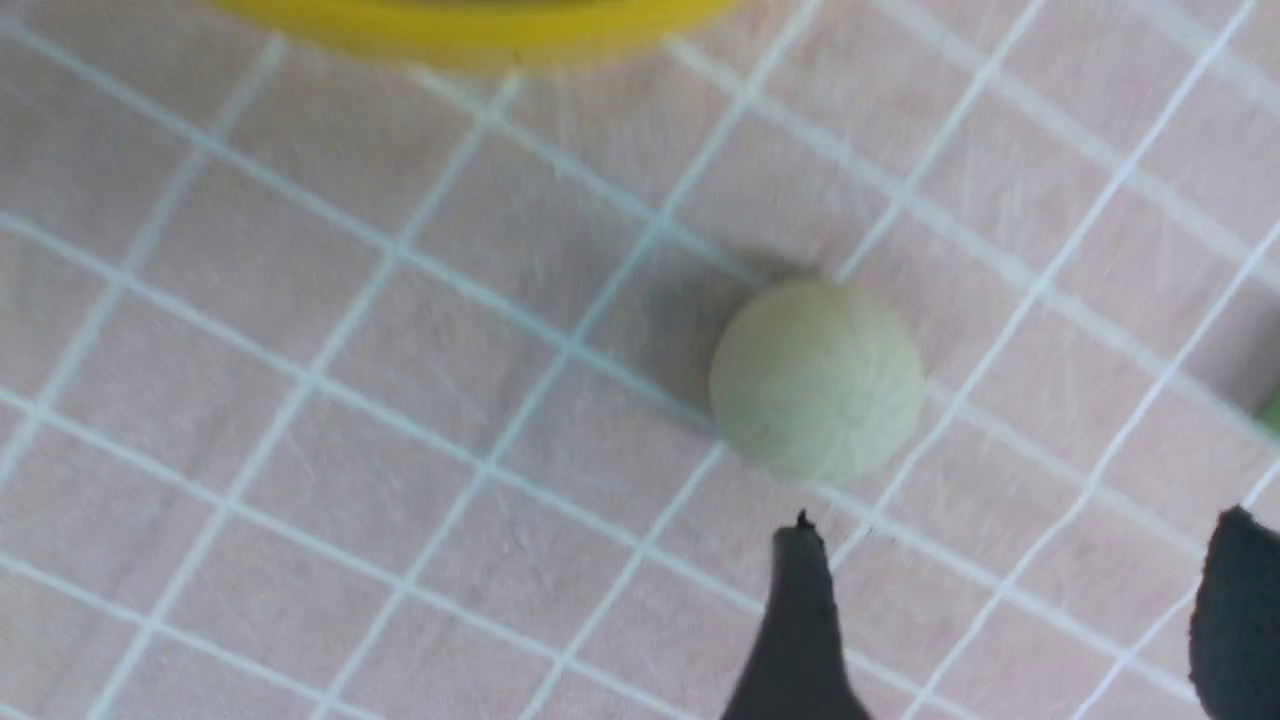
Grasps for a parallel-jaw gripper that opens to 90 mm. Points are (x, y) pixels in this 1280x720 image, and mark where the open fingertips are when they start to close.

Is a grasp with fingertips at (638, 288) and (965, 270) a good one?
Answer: No

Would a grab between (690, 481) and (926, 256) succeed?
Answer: Yes

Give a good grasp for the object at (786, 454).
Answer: [[714, 481], [910, 265]]

